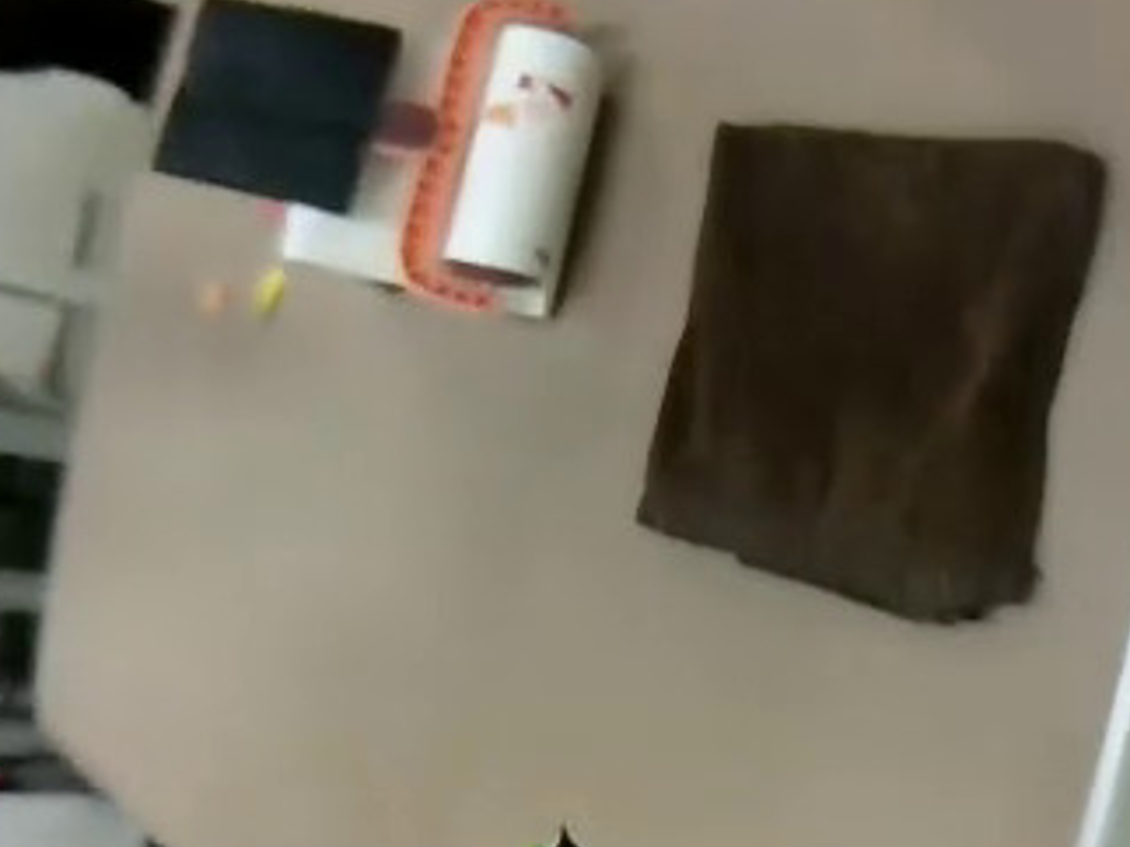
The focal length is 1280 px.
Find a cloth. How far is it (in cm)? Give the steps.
Position in the image: (886, 292)
Endpoints: (830, 589), (909, 141)
Span in pixels = sqrt((909 - 830)**2 + (589 - 141)**2) = 455 px
Real span ~ 15.8 cm
Depth = focal length * real span / span in pixels = 1280 * 15.8 / 455 = 44.4 cm
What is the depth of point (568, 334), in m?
0.538
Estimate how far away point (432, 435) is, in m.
0.589
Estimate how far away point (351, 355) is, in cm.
63.9
